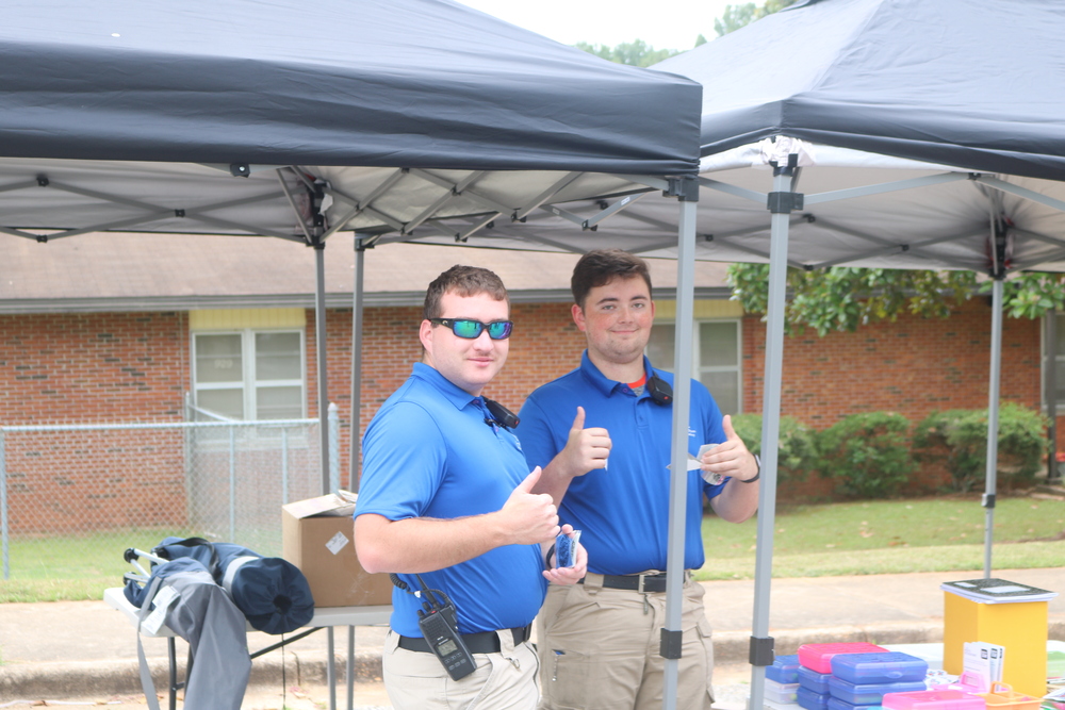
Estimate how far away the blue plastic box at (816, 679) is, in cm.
325.9
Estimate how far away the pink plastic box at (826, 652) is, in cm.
332.4
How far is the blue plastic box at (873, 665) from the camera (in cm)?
314.5
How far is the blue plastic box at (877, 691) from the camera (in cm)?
309.8
